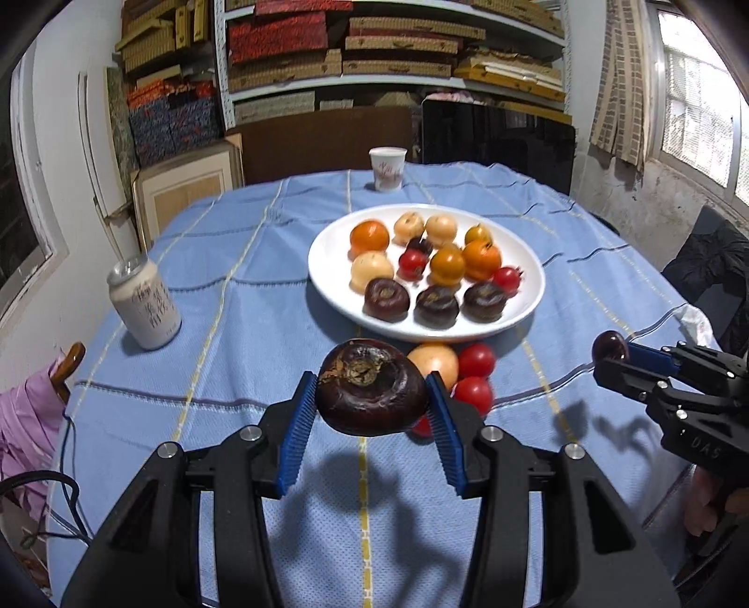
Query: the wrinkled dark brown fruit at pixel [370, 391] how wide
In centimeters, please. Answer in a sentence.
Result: The width across the wrinkled dark brown fruit at pixel [370, 391] works out to 4.2 cm.
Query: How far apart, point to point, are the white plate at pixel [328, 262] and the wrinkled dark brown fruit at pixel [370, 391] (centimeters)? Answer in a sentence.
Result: The white plate at pixel [328, 262] and the wrinkled dark brown fruit at pixel [370, 391] are 23.0 cm apart.
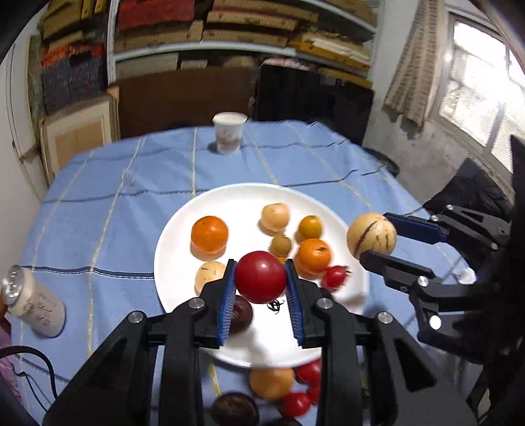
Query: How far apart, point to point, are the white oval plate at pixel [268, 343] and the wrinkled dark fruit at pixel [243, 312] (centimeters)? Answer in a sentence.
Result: The white oval plate at pixel [268, 343] and the wrinkled dark fruit at pixel [243, 312] are 4.5 cm apart.
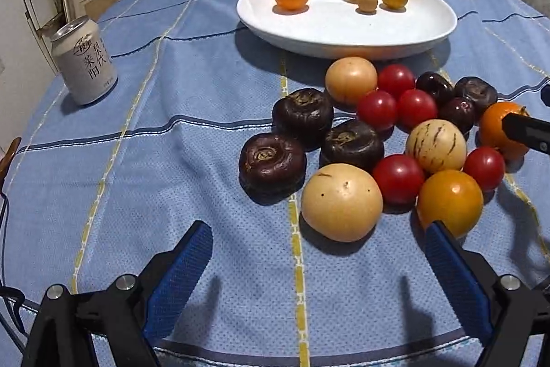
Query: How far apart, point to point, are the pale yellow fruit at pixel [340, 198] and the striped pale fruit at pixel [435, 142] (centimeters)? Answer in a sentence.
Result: The pale yellow fruit at pixel [340, 198] and the striped pale fruit at pixel [435, 142] are 6.7 cm apart.
